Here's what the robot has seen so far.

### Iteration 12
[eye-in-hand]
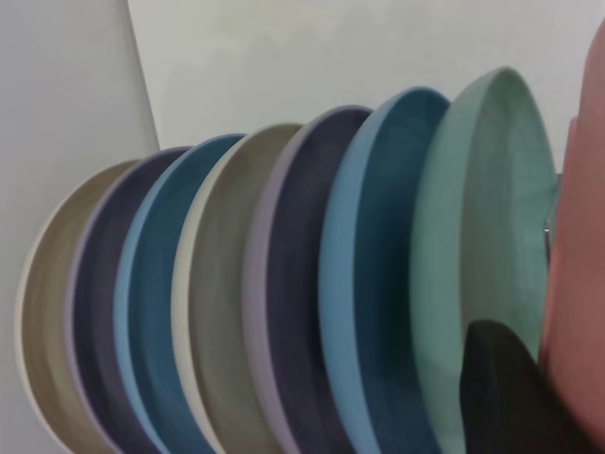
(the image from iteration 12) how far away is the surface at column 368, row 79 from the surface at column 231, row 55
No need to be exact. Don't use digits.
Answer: eleven centimetres

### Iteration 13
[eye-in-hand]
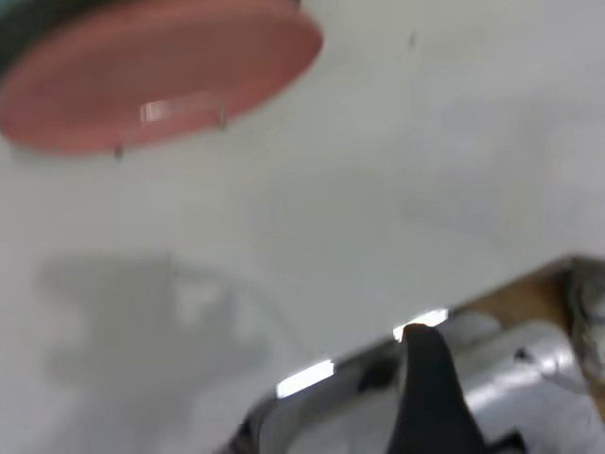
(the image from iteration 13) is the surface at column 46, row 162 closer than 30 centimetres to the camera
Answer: nope
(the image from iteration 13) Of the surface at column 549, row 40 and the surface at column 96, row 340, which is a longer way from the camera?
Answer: the surface at column 549, row 40
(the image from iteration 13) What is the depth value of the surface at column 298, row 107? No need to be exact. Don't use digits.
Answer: forty-nine centimetres
